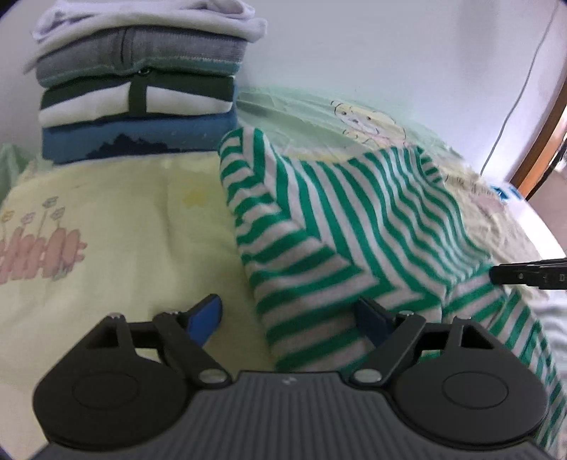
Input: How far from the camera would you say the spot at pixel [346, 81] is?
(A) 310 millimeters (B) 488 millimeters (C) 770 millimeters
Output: B
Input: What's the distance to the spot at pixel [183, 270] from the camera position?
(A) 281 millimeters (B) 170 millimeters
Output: B
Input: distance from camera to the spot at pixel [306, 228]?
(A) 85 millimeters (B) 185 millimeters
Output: B
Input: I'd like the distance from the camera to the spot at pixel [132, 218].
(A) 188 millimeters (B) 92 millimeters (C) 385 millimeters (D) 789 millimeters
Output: A
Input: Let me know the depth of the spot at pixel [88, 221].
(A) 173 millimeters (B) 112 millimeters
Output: A
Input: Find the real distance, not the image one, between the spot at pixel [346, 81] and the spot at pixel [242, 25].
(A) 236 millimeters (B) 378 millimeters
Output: B
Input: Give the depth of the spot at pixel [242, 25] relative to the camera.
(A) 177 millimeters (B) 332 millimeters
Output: A
